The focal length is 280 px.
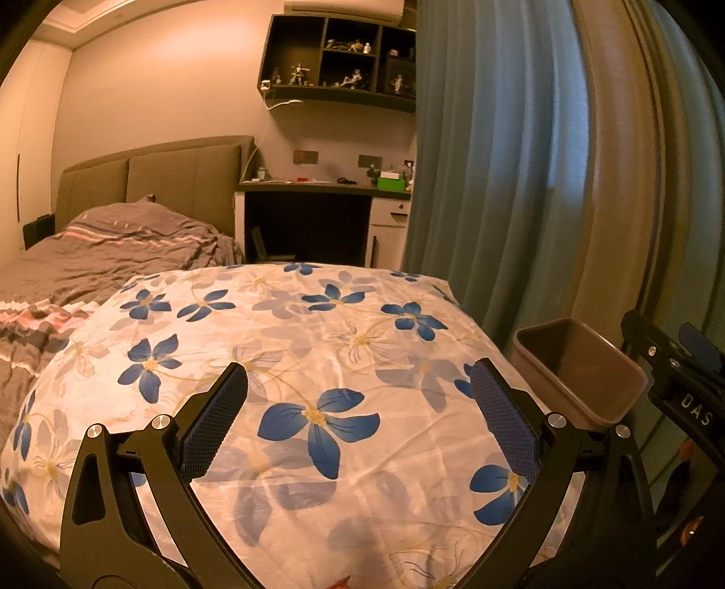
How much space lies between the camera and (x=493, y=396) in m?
0.087

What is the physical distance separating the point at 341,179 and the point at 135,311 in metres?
1.752

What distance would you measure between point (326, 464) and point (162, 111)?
7.502 feet

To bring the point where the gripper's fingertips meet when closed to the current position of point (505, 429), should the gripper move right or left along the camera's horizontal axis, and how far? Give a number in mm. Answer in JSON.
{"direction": "right", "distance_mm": 49}

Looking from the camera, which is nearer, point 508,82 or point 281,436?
point 281,436

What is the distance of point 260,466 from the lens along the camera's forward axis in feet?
0.544

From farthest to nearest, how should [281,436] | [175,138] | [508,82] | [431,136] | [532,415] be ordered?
1. [175,138]
2. [431,136]
3. [508,82]
4. [281,436]
5. [532,415]

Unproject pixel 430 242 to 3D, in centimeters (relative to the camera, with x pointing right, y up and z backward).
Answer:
(31.9, 21.3, -121.7)

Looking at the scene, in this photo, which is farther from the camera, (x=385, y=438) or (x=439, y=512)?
(x=385, y=438)

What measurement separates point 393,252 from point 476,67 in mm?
1061

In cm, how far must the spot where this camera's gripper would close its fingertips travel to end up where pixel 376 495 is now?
12.1

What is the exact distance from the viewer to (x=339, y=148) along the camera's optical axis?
1.774 m

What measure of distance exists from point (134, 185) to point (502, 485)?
2.169 metres

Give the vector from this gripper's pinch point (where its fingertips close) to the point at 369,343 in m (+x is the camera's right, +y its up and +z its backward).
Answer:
(0.012, -0.029, -0.194)

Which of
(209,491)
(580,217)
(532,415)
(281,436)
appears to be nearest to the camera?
(532,415)

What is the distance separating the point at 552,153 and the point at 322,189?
3.576 ft

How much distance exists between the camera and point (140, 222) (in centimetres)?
115.8

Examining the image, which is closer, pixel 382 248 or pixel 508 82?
pixel 508 82

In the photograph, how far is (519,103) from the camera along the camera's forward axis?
60.3cm

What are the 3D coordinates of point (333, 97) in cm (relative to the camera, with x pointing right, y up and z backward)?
(-17.4, 125.5, -148.9)

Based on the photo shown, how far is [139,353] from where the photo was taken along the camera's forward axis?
0.250 m

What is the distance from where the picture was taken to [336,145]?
5.762ft

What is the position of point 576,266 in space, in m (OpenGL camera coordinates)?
(0.564, 0.058, -0.556)

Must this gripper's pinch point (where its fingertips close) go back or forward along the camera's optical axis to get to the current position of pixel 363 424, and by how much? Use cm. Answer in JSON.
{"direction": "forward", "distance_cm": 9.2}

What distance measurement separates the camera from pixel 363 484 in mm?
169

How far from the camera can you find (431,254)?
1.205 m

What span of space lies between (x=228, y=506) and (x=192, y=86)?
88.73 inches
